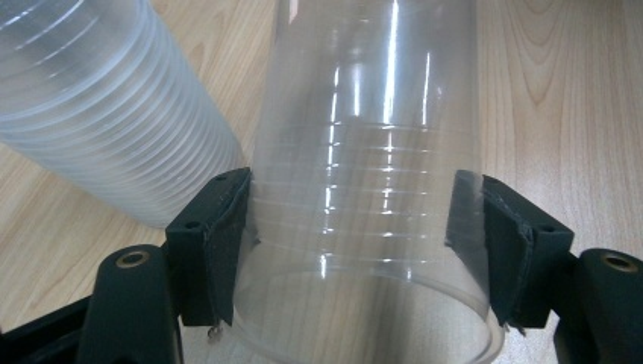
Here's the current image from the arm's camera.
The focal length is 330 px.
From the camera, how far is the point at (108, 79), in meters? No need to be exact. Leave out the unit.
0.10

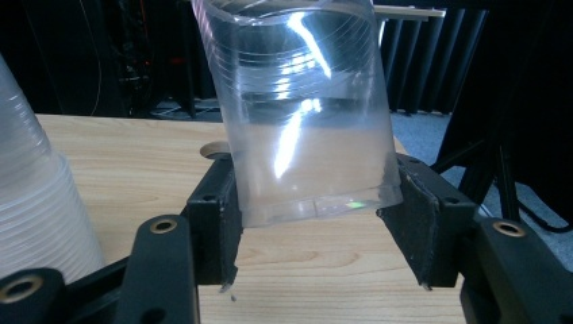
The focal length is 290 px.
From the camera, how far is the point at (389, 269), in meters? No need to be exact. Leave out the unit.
0.23

